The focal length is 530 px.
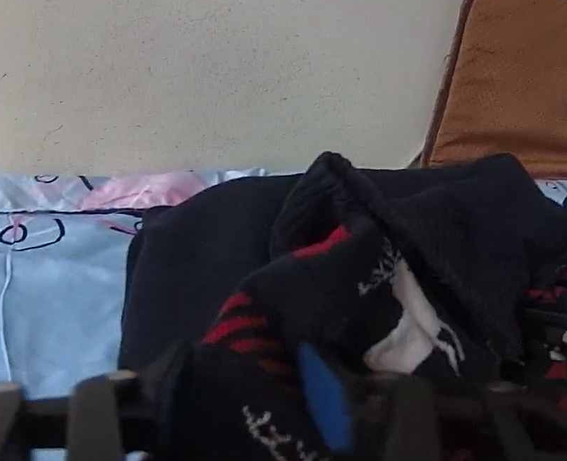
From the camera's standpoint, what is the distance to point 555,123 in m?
0.570

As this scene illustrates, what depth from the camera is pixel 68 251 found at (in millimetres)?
322

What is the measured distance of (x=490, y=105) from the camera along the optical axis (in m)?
0.527

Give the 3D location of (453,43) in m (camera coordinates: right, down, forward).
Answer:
(0.172, -0.187, 0.487)

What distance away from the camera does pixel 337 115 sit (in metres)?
0.500

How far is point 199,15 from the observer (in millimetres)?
417

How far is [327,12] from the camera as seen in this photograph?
0.450 m

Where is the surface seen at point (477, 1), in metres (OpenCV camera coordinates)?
(0.198, -0.230, 0.470)

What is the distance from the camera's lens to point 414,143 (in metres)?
0.541

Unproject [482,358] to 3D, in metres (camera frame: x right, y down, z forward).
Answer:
(0.080, 0.051, 0.196)

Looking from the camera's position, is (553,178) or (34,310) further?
(553,178)

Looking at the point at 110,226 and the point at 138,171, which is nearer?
the point at 110,226

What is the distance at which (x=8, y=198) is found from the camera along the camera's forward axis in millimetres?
385

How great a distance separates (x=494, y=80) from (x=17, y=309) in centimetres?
49.3

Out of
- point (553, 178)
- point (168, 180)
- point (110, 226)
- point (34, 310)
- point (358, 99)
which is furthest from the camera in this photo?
point (553, 178)

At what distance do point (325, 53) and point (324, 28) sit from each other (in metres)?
0.024

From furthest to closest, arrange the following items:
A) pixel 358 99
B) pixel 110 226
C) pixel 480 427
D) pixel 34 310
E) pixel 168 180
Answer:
1. pixel 358 99
2. pixel 168 180
3. pixel 110 226
4. pixel 34 310
5. pixel 480 427

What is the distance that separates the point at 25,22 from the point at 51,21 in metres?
0.022

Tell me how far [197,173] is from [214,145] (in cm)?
3.2

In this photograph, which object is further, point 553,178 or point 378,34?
point 553,178

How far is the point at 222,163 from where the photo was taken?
48.6 centimetres

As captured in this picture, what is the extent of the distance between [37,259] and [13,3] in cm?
22.1

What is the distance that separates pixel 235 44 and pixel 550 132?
39.3 centimetres
